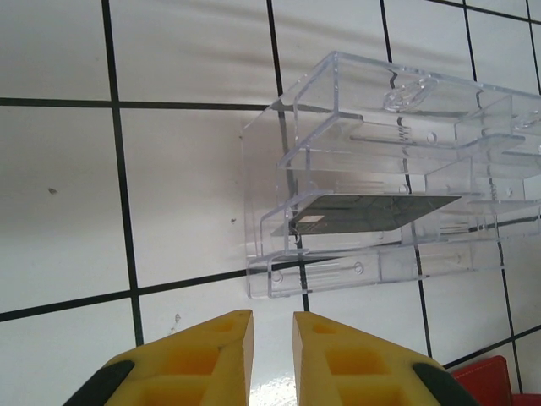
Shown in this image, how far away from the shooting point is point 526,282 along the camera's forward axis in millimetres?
304

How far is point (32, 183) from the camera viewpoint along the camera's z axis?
159 mm

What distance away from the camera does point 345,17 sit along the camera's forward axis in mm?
244

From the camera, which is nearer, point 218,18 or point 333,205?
point 333,205

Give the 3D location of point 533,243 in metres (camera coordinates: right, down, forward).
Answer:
(0.251, 0.036, 0.314)

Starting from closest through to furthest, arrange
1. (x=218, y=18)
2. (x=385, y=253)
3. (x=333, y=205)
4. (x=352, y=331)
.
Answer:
(x=352, y=331) < (x=333, y=205) < (x=218, y=18) < (x=385, y=253)

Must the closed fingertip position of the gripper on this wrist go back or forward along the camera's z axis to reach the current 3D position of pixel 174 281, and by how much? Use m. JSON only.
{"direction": "forward", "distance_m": 0.088}

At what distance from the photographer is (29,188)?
158 mm

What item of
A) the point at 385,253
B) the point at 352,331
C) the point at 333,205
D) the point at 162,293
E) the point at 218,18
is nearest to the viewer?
the point at 352,331

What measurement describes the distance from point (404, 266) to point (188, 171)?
0.556ft

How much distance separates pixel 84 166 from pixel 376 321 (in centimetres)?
20.8

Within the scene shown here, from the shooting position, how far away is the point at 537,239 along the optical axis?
316 millimetres

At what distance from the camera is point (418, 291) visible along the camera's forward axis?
0.251 metres

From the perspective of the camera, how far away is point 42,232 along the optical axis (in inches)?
6.27

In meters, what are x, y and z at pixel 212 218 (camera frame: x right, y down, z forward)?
(-0.032, 0.008, 0.193)

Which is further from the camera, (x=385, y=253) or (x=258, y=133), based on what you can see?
(x=385, y=253)

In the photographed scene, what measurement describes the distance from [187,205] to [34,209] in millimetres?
73

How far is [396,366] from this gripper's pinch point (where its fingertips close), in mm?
39

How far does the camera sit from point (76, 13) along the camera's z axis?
173mm

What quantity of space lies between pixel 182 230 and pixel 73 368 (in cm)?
8.4

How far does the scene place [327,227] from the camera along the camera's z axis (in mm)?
180

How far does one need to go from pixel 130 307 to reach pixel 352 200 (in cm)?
12.4

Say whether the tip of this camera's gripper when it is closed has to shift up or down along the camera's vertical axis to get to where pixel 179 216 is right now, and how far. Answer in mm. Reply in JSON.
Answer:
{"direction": "up", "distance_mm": 28}

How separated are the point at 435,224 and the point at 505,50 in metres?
0.200

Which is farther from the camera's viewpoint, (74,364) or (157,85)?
(157,85)

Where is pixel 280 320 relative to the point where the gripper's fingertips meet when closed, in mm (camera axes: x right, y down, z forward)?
(6, 36, 111)

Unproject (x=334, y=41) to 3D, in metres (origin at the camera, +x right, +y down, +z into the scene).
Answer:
(0.047, -0.118, 0.239)
